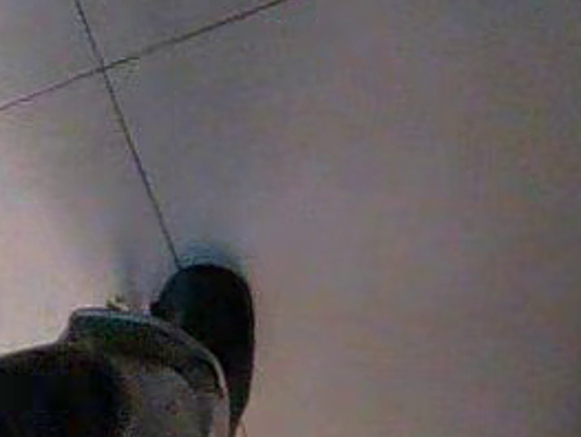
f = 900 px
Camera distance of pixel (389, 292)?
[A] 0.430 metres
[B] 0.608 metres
B
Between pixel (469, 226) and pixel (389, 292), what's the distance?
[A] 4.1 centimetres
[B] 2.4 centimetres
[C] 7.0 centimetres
C
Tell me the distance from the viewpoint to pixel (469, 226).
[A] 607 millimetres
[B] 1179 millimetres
A
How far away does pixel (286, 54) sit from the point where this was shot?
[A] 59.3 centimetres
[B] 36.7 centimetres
A
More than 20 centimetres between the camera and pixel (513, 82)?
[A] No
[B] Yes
B
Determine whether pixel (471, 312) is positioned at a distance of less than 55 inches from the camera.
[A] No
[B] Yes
B
